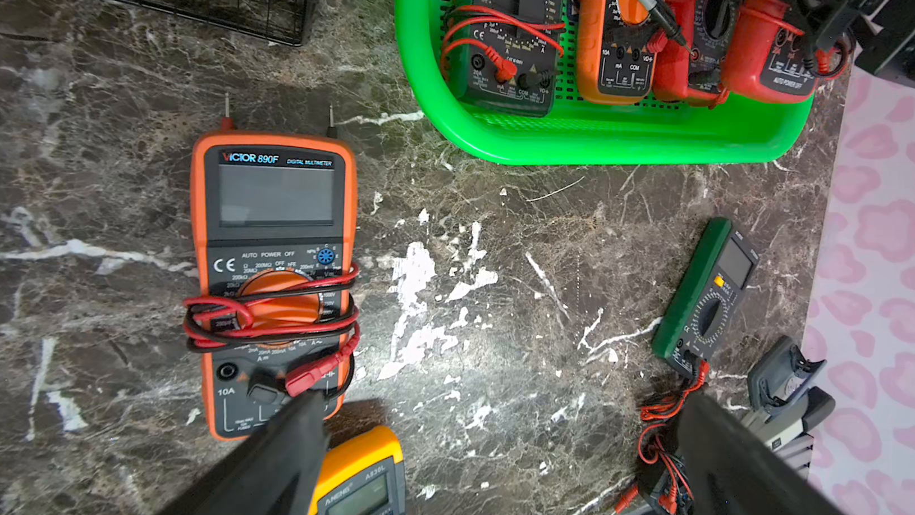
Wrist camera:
<question>Does the black multimeter at (714, 281) lie left or right of the jaws? Return JSON.</question>
<answer>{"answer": "right"}</answer>
<question>Please give the three-axis offset from the jaws to the green basket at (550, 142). (Unit: m) Return JSON. Use signs: + is right and up and forward.</question>
<answer>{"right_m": 0.028, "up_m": 0.017, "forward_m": 0.151}</answer>
<question>Should the end effector go left or right so it's aligned with the orange multimeter at (273, 187)? Return JSON.</question>
<answer>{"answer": "left"}</answer>
<question>Would the hand remain short of the orange multimeter at (273, 187) following a 0.06 m forward move along its axis? Return JSON.</question>
<answer>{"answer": true}</answer>
